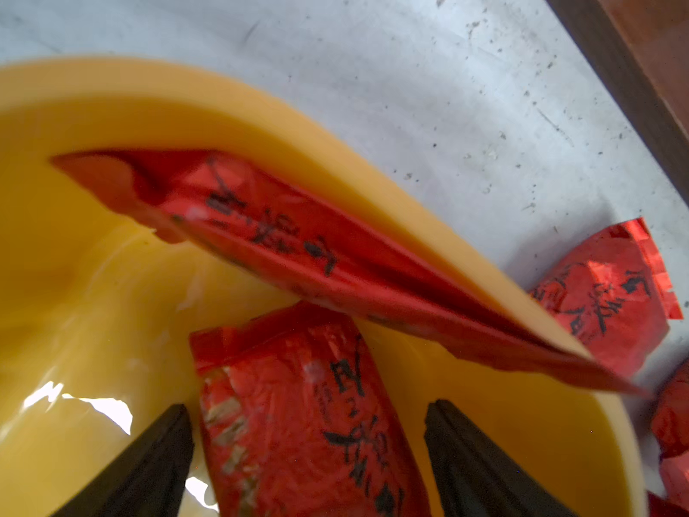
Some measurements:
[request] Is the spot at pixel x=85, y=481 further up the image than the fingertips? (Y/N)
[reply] N.
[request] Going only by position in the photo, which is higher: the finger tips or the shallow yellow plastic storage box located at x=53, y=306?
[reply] The shallow yellow plastic storage box located at x=53, y=306.
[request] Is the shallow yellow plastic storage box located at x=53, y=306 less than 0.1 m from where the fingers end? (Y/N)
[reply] Y.
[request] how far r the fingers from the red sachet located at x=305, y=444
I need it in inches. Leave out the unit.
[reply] 0.5
